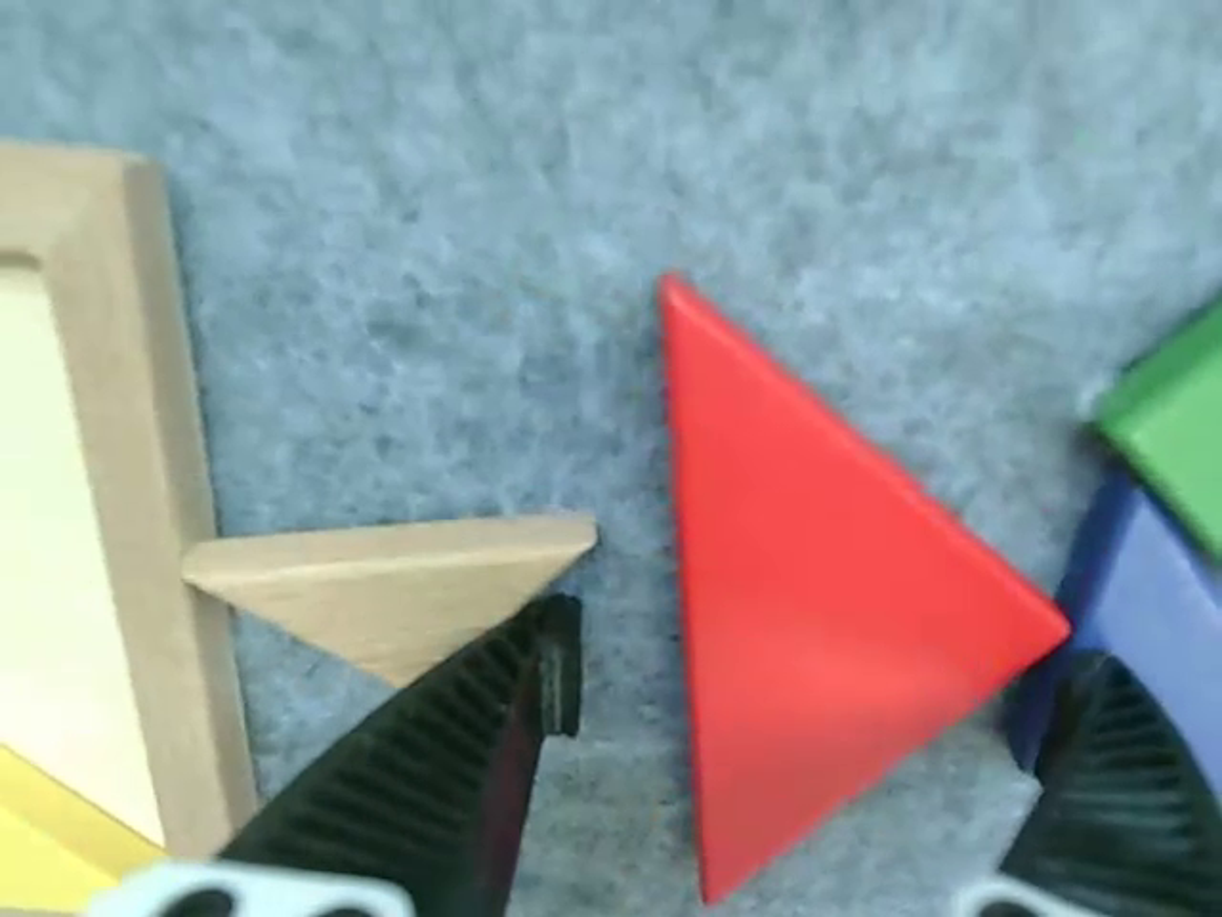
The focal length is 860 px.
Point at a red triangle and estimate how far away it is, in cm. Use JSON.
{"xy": [850, 619], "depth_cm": 10.5}
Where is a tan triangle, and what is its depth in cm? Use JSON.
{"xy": [392, 597], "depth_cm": 10.6}
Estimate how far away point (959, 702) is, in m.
0.110
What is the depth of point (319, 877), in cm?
7.5
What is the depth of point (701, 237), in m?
0.094
